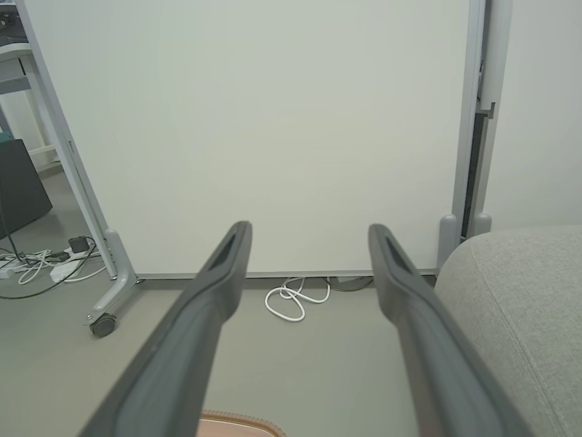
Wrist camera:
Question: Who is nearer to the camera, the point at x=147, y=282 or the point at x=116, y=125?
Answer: The point at x=116, y=125 is closest.

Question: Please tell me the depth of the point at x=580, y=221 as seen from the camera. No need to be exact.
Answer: The point at x=580, y=221 sits about 64 centimeters away.

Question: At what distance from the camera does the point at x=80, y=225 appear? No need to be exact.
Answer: Estimated at 171 centimeters.

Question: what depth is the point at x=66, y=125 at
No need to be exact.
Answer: Estimated at 79 centimeters.

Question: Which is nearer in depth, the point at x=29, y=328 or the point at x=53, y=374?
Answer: The nearer one is the point at x=53, y=374.

